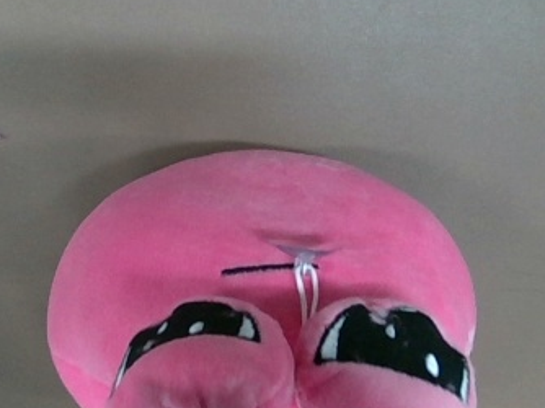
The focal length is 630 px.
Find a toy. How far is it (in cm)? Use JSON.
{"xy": [247, 297], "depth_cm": 21.6}
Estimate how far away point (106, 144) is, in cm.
33.4
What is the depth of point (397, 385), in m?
0.178
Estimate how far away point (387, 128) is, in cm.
32.5
